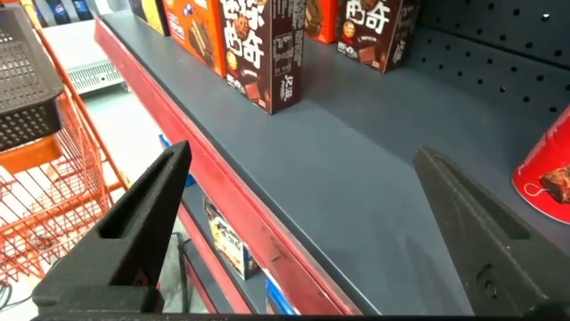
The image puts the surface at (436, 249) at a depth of 0.213 m.
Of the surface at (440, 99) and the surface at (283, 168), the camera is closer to the surface at (283, 168).
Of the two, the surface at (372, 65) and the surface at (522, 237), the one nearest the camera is the surface at (522, 237).
